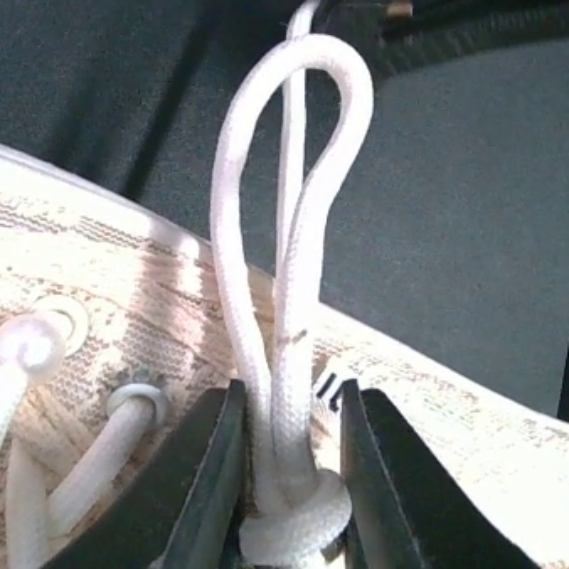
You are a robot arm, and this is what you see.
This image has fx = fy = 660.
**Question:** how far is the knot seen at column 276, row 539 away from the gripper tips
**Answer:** 0.016 metres

